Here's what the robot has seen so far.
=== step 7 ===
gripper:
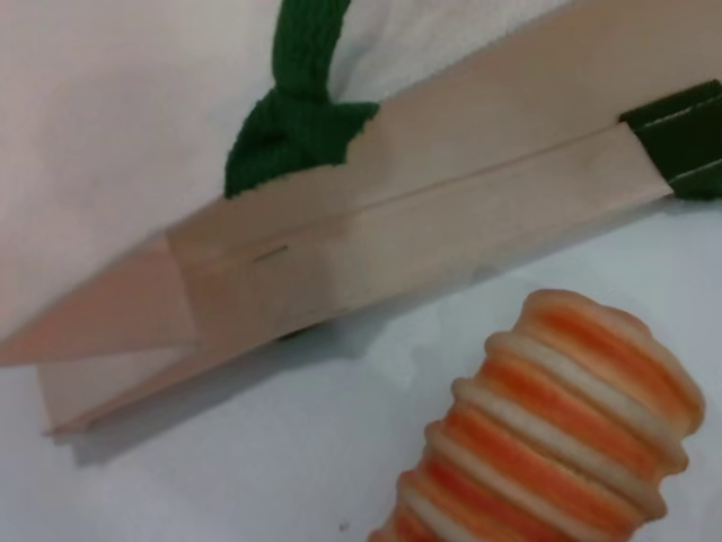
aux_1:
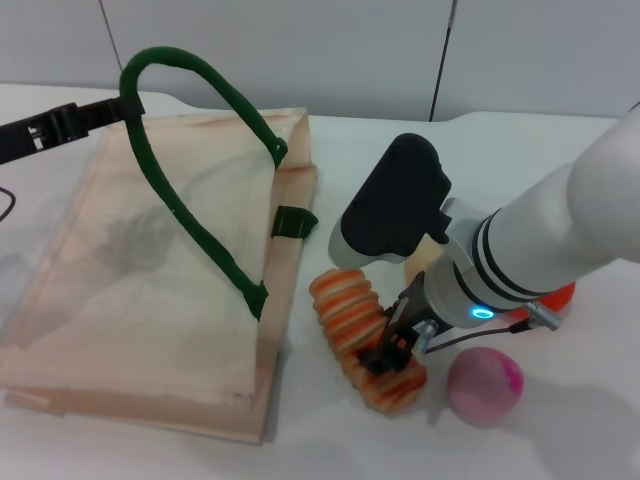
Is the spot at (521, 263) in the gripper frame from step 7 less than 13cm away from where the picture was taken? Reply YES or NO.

NO

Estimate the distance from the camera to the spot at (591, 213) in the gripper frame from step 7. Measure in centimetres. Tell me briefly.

Around 22.4cm.

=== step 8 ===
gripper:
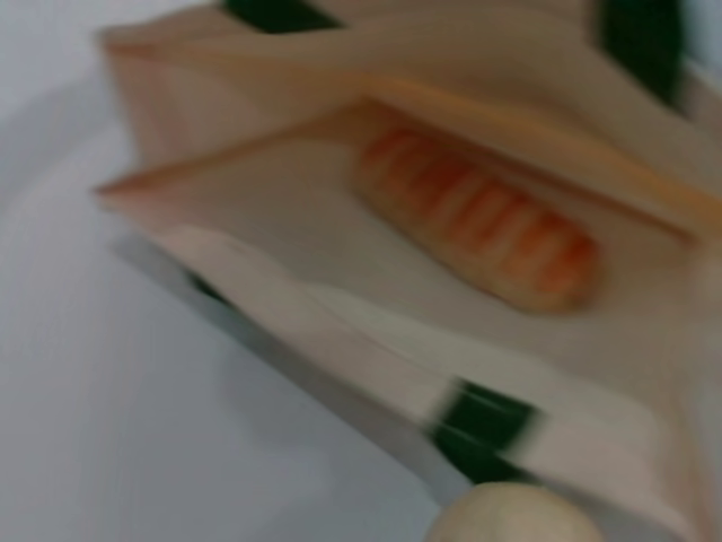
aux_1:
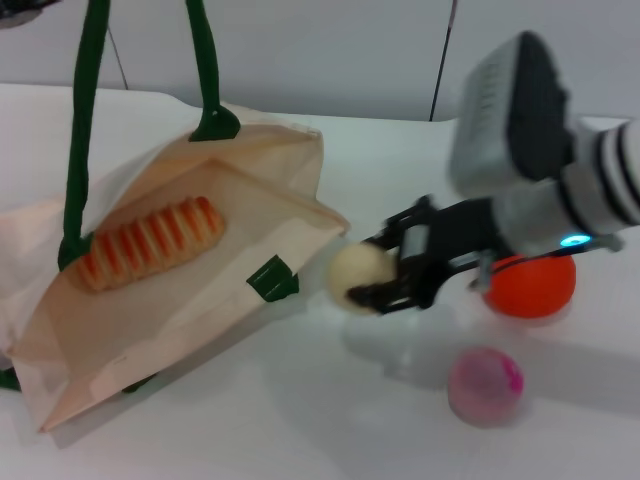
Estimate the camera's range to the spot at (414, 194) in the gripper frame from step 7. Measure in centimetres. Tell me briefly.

Estimated at 22.3cm.

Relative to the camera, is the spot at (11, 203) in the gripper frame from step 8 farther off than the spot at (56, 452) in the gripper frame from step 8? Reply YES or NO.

YES

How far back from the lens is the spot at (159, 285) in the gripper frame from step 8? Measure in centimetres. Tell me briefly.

Looks like 35.0cm.

